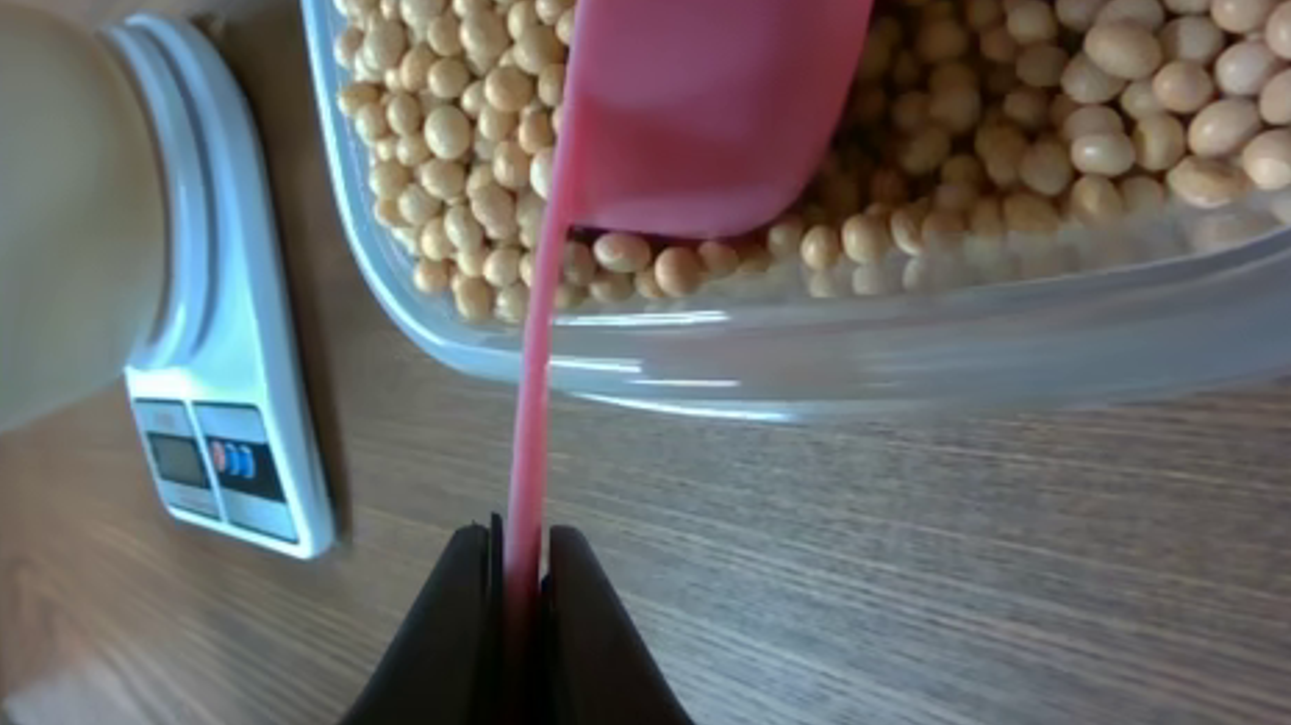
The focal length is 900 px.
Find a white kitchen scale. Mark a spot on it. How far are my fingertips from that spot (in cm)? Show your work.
Where the fingertips would meet: pixel (519, 570), depth ≈ 9.5 cm
White kitchen scale: pixel (212, 376), depth ≈ 35.1 cm
Ahead = object depth − fingertip depth = 35.1 − 9.5 = 25.6 cm
Right of the fingertips ≈ -12.1 cm
Down from the fingertips ≈ 1.9 cm
Distance = √(ahead² + right² + down²) = √(25.6² + (-12.1)² + 1.9²) = 28.4 cm
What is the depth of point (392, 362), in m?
0.293
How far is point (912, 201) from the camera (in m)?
0.111
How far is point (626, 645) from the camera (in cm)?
6.7
